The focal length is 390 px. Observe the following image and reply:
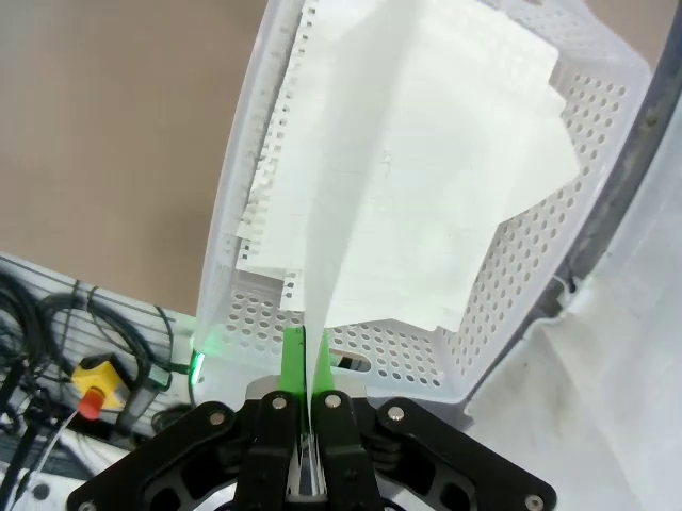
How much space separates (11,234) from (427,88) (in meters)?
0.382

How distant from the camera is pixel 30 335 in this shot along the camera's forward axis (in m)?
0.484

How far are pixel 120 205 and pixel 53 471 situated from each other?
0.811m

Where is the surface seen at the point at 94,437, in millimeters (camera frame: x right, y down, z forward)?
(-492, 343, 604)

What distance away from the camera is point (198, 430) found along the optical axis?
9.0 centimetres

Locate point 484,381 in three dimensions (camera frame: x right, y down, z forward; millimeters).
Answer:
(666, 547, 1674)

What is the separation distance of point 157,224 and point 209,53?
0.136 metres

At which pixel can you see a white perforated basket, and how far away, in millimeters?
[492, 346], 266 millimeters

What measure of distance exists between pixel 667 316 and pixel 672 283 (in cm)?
11.4

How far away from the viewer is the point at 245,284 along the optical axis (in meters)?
0.306

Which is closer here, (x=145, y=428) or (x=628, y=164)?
(x=145, y=428)

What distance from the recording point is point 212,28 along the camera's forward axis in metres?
0.208

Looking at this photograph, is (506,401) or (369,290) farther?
(506,401)

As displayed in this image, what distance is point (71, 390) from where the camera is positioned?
1.861ft

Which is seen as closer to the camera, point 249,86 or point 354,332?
point 249,86

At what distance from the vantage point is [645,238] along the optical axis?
1111mm

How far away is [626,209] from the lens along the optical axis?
4.020 feet

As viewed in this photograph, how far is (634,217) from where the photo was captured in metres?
1.178
